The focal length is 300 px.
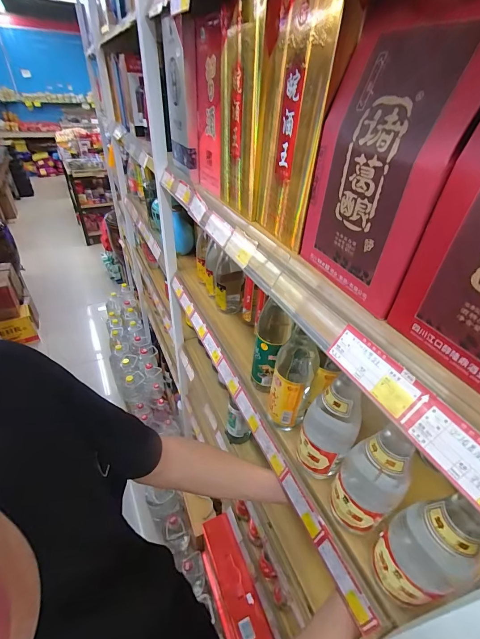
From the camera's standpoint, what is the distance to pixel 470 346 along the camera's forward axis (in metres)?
0.23

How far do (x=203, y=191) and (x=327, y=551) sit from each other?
25.47 inches

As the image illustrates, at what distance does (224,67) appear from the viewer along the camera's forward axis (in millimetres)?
454

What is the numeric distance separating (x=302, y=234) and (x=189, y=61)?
421 millimetres

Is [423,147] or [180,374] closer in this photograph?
[423,147]

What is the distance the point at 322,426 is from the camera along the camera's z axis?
0.45 meters

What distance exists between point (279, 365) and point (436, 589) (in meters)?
0.32

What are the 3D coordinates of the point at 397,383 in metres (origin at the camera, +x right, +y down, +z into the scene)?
(0.129, 0.053, 0.249)

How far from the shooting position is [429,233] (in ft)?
0.79

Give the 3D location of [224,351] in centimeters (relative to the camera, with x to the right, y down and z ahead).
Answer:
(-3.4, 7.1, 67.6)

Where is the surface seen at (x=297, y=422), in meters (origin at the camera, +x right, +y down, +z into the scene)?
(0.102, 0.182, 0.536)

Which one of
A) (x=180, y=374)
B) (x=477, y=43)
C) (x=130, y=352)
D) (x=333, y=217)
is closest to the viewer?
(x=477, y=43)

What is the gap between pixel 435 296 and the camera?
245mm

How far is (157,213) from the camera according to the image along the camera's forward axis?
1.03 m

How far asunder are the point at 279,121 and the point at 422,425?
38.0 centimetres

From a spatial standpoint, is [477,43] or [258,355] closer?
[477,43]

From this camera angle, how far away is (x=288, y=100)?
1.172 ft

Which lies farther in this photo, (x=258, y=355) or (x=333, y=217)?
(x=258, y=355)

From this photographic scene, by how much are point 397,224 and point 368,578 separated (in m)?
0.41

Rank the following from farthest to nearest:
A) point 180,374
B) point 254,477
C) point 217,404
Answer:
point 180,374 > point 217,404 > point 254,477

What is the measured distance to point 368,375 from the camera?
0.879ft

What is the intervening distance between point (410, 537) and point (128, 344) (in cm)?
189.1

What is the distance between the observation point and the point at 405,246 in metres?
0.26
